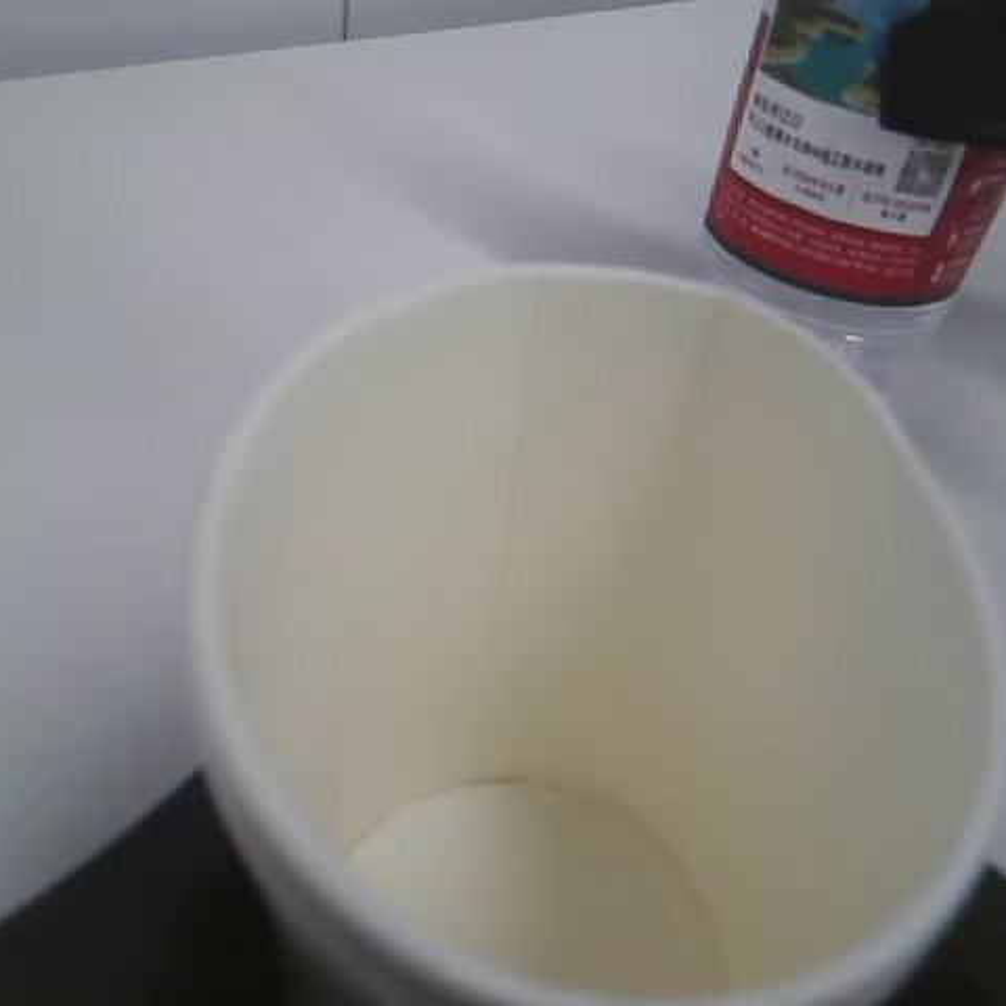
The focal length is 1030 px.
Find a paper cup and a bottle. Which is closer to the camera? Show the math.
Paper cup: pixel (604, 680), depth ≈ 14.1 cm
Bottle: pixel (847, 221), depth ≈ 22.6 cm
Compare the depths: 14.1 < 22.6
Closer: paper cup
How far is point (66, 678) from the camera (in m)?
0.16
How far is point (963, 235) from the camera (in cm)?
23.2
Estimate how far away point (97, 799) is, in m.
0.14
